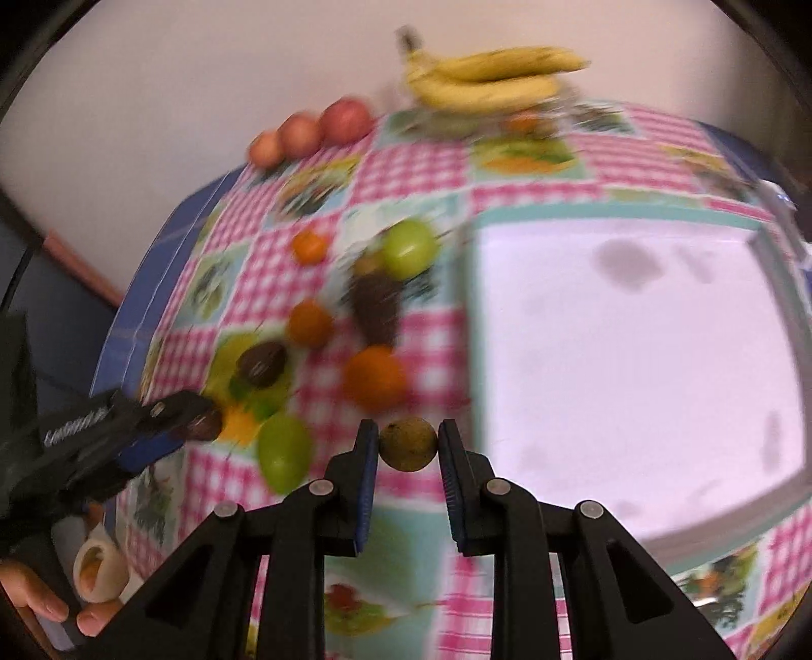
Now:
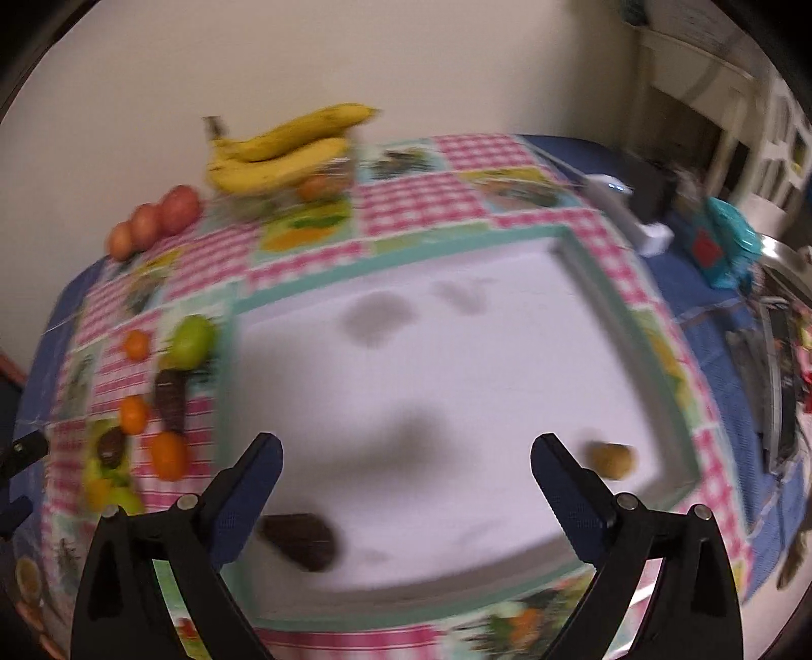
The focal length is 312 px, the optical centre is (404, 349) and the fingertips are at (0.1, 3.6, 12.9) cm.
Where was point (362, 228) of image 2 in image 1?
[592, 172]
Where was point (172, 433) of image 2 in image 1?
[389, 350]
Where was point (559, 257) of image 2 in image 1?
[753, 249]
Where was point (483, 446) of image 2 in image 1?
[723, 408]
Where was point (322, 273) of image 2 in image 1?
[564, 205]
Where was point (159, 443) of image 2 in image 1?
[368, 361]
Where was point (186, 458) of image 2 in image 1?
[402, 382]
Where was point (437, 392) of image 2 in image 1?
[691, 349]
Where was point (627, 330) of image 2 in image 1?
[800, 331]
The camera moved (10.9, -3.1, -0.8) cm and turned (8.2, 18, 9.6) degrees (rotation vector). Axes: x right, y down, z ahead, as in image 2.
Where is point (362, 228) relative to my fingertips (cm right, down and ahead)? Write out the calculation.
Same point in image 1: (592, 172)
Lens distortion: too large to triangulate
Estimated depth ~ 28.1 cm
Right of the camera ~ -4.0 cm
Down from the camera ~ -11.6 cm
From the fingertips = (right, down, depth) - fingertips = (-4.0, -11.6, 28.1) - (0.1, 3.6, 12.9) = (-4.1, -15.2, 15.2) cm
Between the fingers? no
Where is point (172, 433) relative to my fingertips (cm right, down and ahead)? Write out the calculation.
Same point in image 1: (389, 350)
Lens distortion: too large to triangulate
Estimated depth ~ 17.8 cm
Right of the camera ~ -17.2 cm
Down from the camera ~ 6.3 cm
From the fingertips = (right, down, depth) - fingertips = (-17.2, 6.3, 17.8) - (0.1, 3.6, 12.9) = (-17.3, 2.7, 4.9) cm
Between the fingers? no
